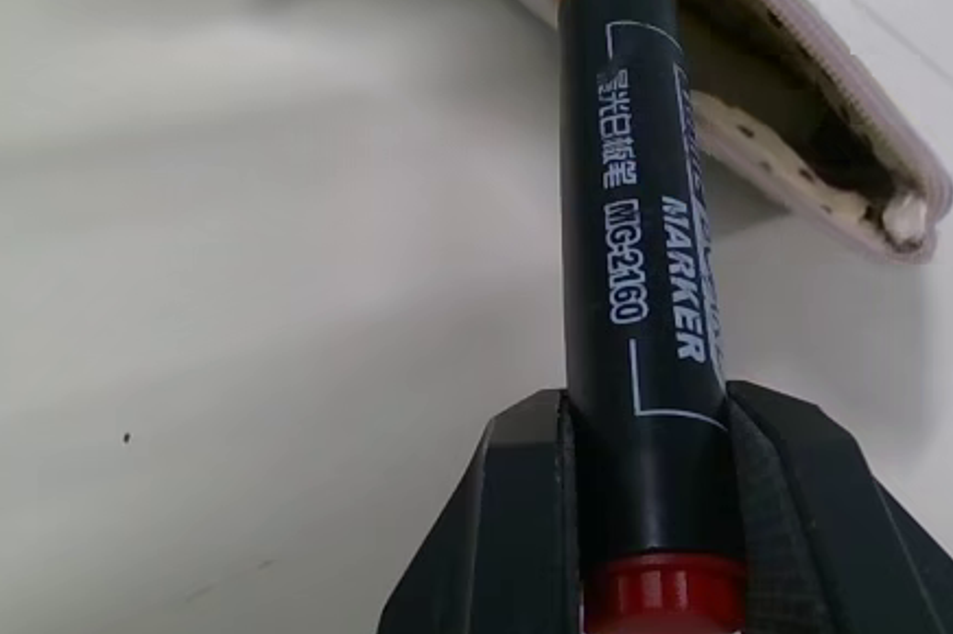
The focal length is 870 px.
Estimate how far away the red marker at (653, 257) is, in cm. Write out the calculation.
Actual span: about 1.7 cm
Opposite edges: (563, 263), (710, 254)
Apparent span = sqrt((710 - 563)^2 + (263 - 254)^2) = 147 px
Distance from the camera = focal length * actual span / apparent span = 870 * 1.7 / 147 = 10.1 cm
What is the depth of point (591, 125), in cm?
10.9
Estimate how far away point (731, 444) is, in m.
0.089
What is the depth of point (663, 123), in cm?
10.8
